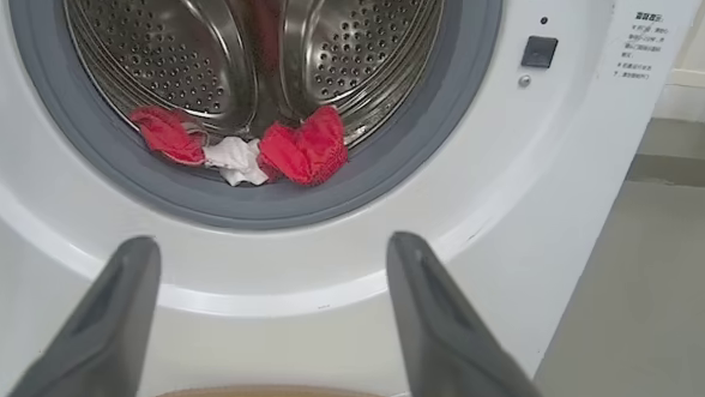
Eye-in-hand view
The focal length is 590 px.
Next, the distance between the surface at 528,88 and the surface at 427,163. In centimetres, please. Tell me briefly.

The surface at 528,88 and the surface at 427,163 are 9.4 cm apart.

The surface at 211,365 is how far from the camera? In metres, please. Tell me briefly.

Seen from the camera, the surface at 211,365 lies at a depth of 0.532 m.

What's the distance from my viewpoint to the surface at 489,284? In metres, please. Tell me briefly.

The distance from the camera to the surface at 489,284 is 0.533 m.

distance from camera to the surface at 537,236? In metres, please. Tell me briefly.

The surface at 537,236 has a depth from the camera of 0.515 m.

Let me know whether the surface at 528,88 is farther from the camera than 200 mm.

Yep

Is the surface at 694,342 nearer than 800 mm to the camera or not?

Nope

